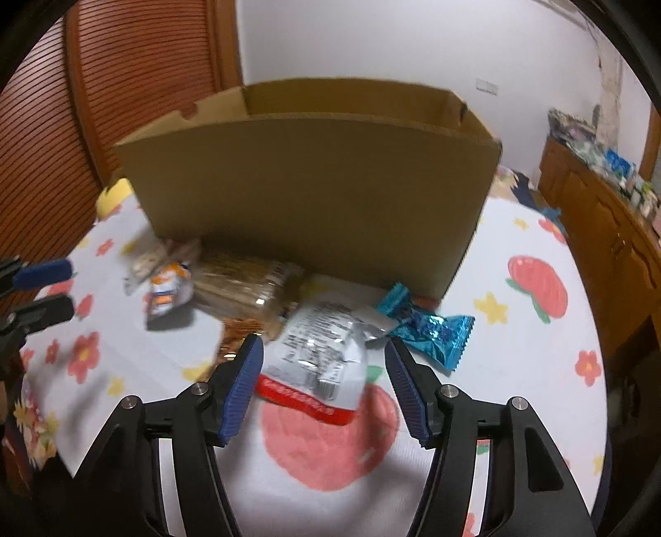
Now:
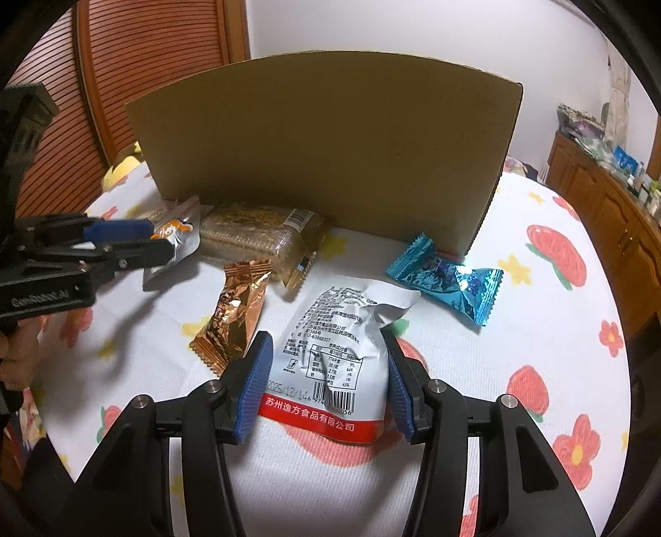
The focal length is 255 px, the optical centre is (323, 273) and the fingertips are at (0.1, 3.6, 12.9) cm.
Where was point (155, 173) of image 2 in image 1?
[148, 211]
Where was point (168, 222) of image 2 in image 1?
[167, 265]
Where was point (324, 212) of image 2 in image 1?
[305, 261]
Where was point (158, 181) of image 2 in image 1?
[151, 218]
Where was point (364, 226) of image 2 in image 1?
[343, 273]
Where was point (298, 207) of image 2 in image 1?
[280, 258]
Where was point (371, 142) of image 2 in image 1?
[351, 199]
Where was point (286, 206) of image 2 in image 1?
[269, 258]
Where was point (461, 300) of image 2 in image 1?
[432, 347]
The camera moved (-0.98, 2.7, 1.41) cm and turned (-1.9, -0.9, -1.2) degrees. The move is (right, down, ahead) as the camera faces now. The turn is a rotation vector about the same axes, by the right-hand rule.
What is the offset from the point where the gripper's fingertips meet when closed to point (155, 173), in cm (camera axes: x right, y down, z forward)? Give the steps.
Same point in image 1: (148, 211)
Lens distortion: too large to triangulate
Depth ≈ 20.7 cm
Right of the camera ≈ -17.4 cm
Down from the camera ≈ -10.4 cm
Offset = (right, down, depth) - fingertips = (-17.4, -10.4, 20.7) - (0.1, 3.6, 12.9) = (-17.5, -14.0, 7.8) cm
Between the fingers? no
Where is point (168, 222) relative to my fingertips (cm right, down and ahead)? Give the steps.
Same point in image 1: (167, 265)
Lens distortion: too large to triangulate
Depth ≈ 17.3 cm
Right of the camera ≈ -12.4 cm
Down from the camera ≈ -4.1 cm
Offset = (right, down, depth) - fingertips = (-12.4, -4.1, 17.3) - (0.1, 3.6, 12.9) = (-12.5, -7.7, 4.4) cm
Between the fingers? no
